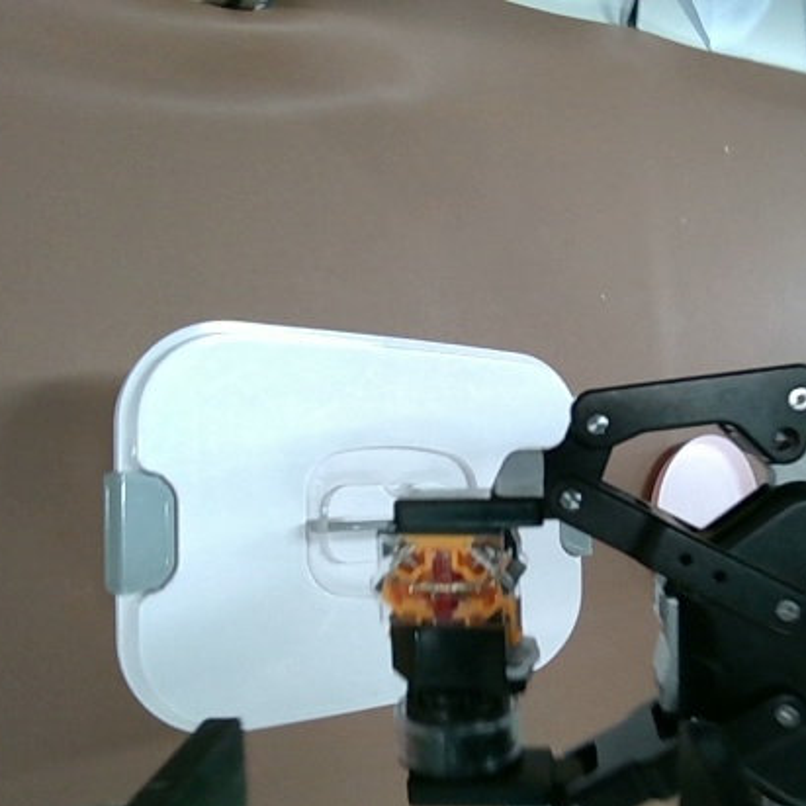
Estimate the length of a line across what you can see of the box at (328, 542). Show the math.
True size: about 23.9 cm
Opposite edges: (310, 718), (350, 333)
Size in pixels = sqrt((350 - 310)^2 + (718 - 333)^2) = 387 px
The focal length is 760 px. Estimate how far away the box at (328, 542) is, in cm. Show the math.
Depth = focal length * true size / size in pixels = 760 * 23.9 / 387 = 46.9 cm
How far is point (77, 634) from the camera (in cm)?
52.1
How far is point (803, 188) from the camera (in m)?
1.02
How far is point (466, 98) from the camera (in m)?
0.70
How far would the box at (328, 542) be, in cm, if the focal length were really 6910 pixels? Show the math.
Depth = focal length * true size / size in pixels = 6910 * 23.9 / 387 = 426.7 cm
